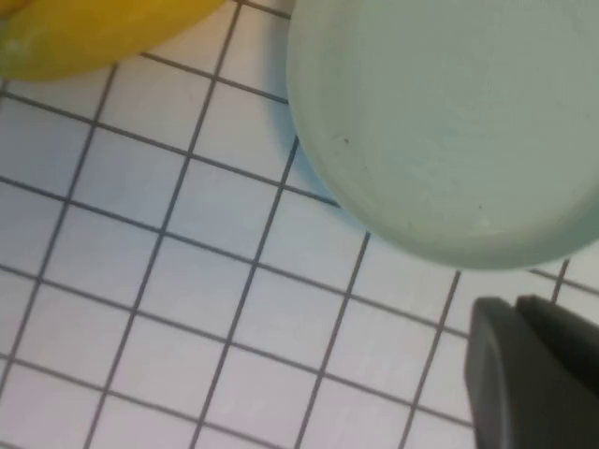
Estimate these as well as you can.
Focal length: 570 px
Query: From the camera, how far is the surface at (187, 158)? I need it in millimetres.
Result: ~287 millimetres
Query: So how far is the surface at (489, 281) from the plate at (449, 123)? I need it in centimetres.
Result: ~8.2 centimetres
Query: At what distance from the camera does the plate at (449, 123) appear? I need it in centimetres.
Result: ~28.5 centimetres
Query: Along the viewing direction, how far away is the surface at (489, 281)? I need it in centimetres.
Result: ~29.0 centimetres
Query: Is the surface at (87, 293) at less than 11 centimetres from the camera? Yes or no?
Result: No
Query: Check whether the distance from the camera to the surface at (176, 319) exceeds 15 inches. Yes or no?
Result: No
